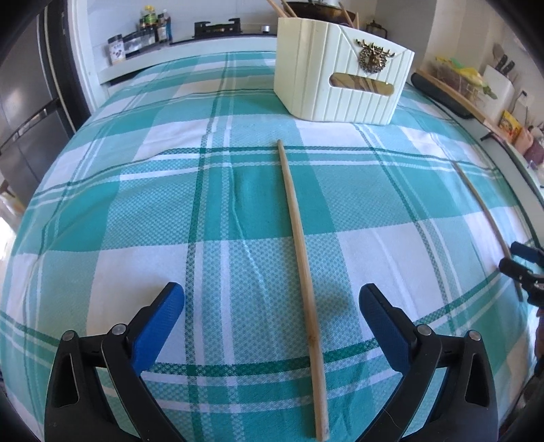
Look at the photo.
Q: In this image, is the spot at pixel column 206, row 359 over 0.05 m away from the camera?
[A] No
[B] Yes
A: [B] Yes
